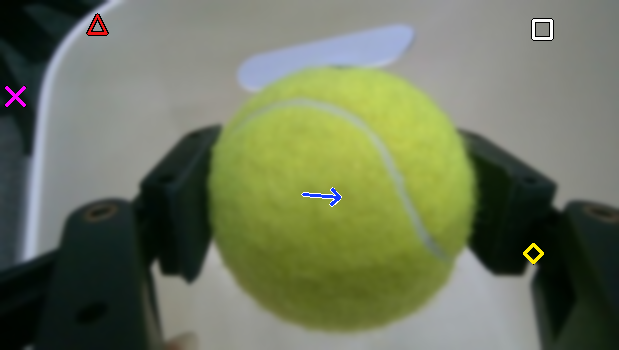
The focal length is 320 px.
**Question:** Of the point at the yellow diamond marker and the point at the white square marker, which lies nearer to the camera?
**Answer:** The point at the yellow diamond marker

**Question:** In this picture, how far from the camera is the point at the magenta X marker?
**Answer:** About 91.6 centimetres

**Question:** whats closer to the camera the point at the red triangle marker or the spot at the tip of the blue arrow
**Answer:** The spot at the tip of the blue arrow

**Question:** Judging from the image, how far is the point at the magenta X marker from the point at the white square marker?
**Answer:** About 124.6 centimetres

